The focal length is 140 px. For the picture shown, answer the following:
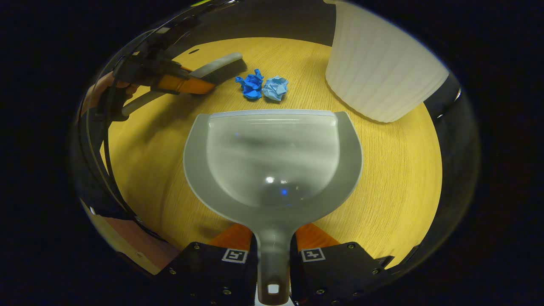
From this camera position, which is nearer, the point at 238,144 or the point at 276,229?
the point at 276,229

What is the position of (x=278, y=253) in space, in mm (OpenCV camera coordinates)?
(4, 81, 76)

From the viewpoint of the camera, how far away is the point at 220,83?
22.8cm

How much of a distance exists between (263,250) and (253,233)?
21mm

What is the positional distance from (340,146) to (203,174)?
0.168 metres

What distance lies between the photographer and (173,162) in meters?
0.176

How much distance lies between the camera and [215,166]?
0.156 metres

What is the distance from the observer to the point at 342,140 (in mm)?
154

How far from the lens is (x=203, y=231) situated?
14.5 cm

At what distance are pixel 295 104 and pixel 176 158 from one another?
217 mm

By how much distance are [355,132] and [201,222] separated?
0.238m

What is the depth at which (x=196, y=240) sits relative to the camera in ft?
0.459

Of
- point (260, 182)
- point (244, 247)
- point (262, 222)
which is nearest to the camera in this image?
point (244, 247)

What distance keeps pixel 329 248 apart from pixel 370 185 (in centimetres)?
14.2

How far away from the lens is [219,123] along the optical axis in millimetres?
167

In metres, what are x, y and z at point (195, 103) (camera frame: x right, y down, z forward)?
(-0.150, -0.117, 0.213)

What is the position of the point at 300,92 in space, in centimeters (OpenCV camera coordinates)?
(5.0, -13.0, 21.4)

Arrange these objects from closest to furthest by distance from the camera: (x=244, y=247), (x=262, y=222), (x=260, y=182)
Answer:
(x=244, y=247) < (x=262, y=222) < (x=260, y=182)

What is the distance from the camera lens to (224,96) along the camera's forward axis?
0.704 ft

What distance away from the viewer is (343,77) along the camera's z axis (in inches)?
6.21

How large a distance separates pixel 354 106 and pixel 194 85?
0.911 feet

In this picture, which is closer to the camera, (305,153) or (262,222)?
(262,222)

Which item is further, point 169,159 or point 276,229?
point 169,159
